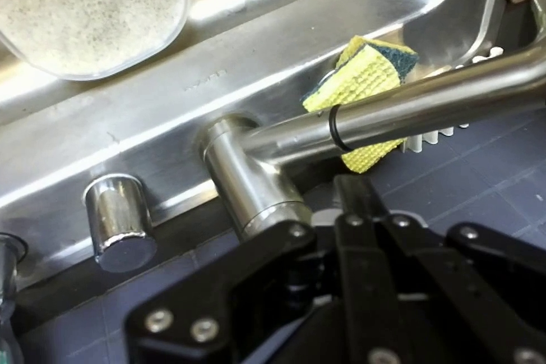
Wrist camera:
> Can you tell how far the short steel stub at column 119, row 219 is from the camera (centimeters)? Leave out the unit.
29
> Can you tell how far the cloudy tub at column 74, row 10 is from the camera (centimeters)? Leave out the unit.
31
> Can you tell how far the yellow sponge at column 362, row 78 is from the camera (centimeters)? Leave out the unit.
31
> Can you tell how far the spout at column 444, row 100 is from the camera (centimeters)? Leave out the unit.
20
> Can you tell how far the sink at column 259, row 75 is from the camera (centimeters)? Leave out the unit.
33
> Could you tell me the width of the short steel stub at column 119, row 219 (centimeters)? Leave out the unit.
4
